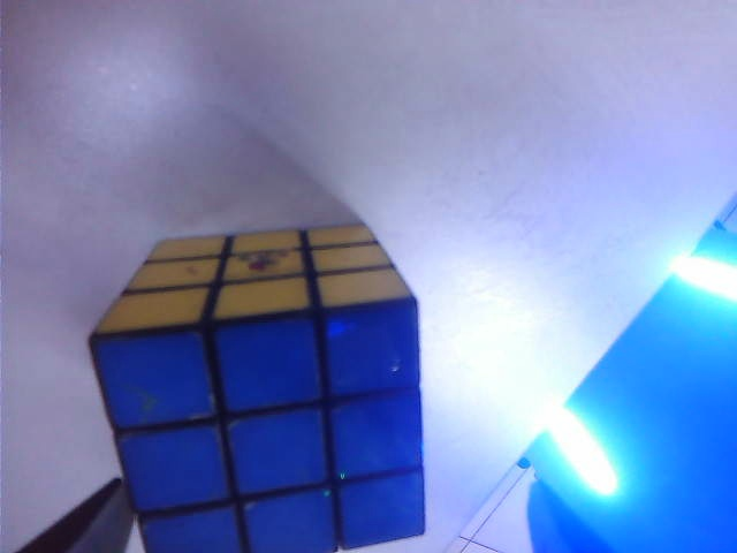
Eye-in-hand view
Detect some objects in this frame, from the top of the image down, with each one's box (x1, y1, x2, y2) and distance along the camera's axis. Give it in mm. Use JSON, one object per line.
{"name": "rubik's cube", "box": [90, 226, 424, 553], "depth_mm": 98}
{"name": "blue glossy panel", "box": [326, 302, 419, 395], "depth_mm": 99}
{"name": "blue glossy panel", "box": [215, 319, 320, 410], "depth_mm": 96}
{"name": "blue glossy panel", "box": [94, 332, 214, 427], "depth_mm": 93}
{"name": "blue glossy panel", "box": [332, 393, 421, 479], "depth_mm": 106}
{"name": "blue glossy panel", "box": [229, 409, 327, 493], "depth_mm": 103}
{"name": "blue glossy panel", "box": [119, 426, 228, 510], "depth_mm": 100}
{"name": "blue glossy panel", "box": [340, 472, 425, 547], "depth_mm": 113}
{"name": "blue glossy panel", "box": [243, 490, 336, 553], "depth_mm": 110}

